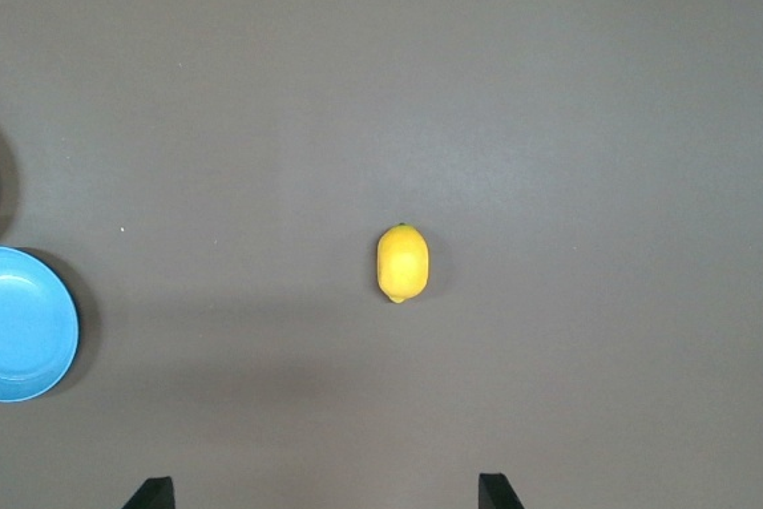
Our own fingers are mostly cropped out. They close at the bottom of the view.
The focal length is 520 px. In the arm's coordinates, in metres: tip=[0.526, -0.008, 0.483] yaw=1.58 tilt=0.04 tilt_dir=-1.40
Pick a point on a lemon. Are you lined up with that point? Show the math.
Lemon: at (403, 249)
Going straight down, the gripper lands at: (364, 297)
Offset right in the image ≈ 0.046 m
Offset up in the image ≈ 0.061 m
Image right, in the arm's axes = (cos(yaw), sin(yaw)) = (cos(1.58), sin(1.58)) = (-0.009, 1.000)
Image up, in the arm's axes = (-sin(yaw), cos(yaw)) = (-1.000, -0.009)
Move = offset right × image right + offset up × image up = 0.046 × (-0.009, 1.000) + 0.061 × (-1.000, -0.009) = (-0.061, 0.045) m
New position = tip + move = (0.526, -0.008) + (-0.061, 0.045) = (0.465, 0.037) m
Length of the move = √((-0.061)² + 0.045²) = 0.076 m
Lined up (within 0.02 m)? 0.076 ≥ 0.02, so no
